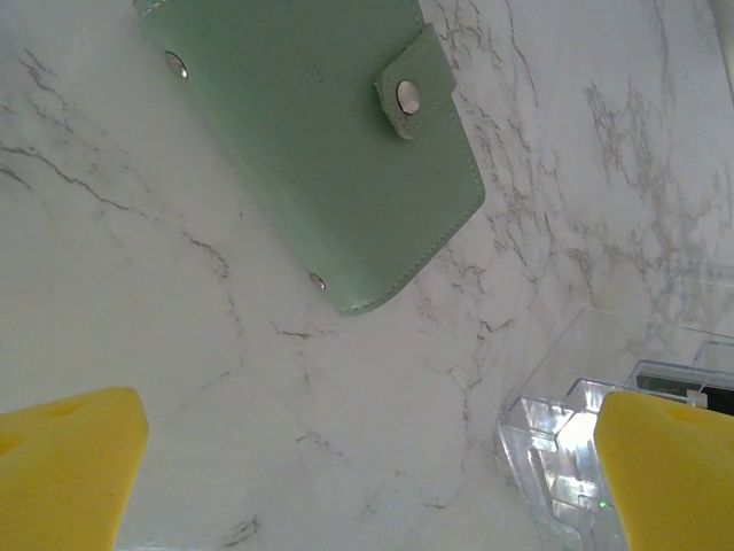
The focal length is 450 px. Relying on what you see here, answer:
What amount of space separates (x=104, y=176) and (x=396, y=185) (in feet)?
0.268

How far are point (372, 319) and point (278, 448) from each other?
58mm

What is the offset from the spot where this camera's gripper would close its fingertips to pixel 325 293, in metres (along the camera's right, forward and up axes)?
(-0.015, 0.056, 0.023)

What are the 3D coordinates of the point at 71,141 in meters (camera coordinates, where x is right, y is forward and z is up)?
(-0.071, 0.107, 0.032)

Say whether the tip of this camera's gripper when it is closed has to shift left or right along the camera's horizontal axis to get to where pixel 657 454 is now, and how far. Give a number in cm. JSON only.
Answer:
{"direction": "right", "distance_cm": 4.9}

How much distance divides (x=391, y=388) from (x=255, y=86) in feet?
0.418

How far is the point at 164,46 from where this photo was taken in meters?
0.109

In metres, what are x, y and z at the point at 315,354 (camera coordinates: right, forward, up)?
(-0.018, 0.162, -0.029)

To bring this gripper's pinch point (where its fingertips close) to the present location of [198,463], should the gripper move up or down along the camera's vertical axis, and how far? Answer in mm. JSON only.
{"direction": "down", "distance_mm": 30}

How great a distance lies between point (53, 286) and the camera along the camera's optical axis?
0.359ft

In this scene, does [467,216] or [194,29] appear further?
[467,216]

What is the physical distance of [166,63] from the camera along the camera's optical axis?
0.374ft

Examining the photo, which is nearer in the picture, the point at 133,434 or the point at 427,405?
the point at 133,434

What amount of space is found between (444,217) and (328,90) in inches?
2.37

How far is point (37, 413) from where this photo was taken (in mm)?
78

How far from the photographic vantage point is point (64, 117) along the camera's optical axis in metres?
0.106

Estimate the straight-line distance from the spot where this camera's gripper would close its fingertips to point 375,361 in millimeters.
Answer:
86

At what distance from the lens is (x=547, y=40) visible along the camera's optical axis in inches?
8.63

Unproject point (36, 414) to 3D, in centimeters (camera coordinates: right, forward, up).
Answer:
(-5.7, 7.7, -2.5)

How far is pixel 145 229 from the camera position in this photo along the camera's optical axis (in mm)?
120

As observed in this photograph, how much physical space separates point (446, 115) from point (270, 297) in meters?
0.085

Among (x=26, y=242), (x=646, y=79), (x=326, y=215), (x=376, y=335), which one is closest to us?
(x=26, y=242)

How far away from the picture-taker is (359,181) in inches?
5.32

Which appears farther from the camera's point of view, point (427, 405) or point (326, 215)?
point (427, 405)

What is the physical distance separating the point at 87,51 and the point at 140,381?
0.282 ft

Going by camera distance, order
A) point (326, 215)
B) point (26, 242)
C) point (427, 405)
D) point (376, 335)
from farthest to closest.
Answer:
point (427, 405) → point (376, 335) → point (326, 215) → point (26, 242)

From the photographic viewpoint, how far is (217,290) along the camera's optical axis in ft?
0.445
